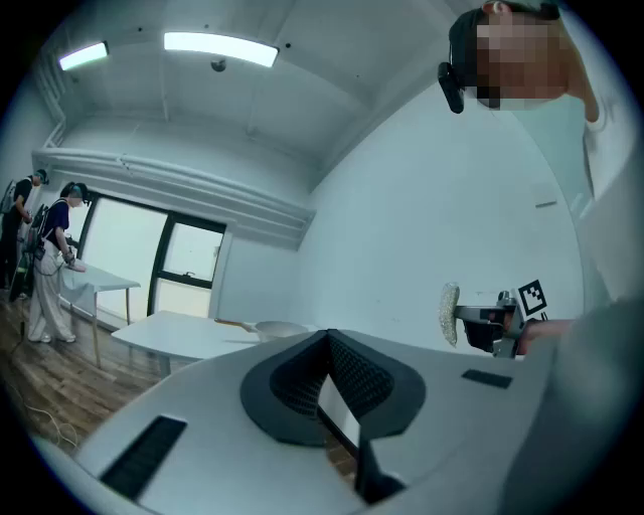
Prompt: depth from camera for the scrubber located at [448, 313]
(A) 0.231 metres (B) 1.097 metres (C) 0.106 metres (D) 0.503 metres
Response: (A) 0.231 metres

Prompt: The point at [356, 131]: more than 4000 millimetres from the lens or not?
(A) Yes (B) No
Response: (B) No

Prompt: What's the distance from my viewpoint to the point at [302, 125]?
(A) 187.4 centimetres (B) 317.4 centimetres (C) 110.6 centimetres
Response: (A) 187.4 centimetres

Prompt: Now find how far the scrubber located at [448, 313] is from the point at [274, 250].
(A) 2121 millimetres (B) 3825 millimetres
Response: (A) 2121 millimetres

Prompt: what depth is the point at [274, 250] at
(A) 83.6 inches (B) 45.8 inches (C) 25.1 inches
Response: (A) 83.6 inches

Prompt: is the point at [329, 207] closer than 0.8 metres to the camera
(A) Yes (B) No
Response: (B) No

